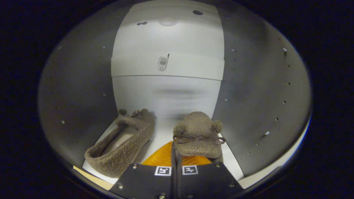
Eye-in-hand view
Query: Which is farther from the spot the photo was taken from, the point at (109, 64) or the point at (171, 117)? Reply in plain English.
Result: The point at (171, 117) is farther.
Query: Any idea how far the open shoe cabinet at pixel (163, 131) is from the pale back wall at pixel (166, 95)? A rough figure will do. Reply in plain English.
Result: Straight line: 118 millimeters.
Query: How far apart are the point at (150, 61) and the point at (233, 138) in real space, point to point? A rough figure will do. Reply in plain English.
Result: Looks like 310 millimeters.
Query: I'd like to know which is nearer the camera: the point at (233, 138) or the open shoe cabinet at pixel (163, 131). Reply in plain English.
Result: The point at (233, 138) is the nearer one.
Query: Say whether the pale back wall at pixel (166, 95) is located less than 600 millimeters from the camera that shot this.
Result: yes
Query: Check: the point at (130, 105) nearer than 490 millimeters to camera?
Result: yes
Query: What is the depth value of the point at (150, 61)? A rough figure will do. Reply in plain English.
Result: I'd say 226 millimeters.
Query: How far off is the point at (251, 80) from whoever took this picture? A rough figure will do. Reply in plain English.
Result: I'd say 140 millimeters.
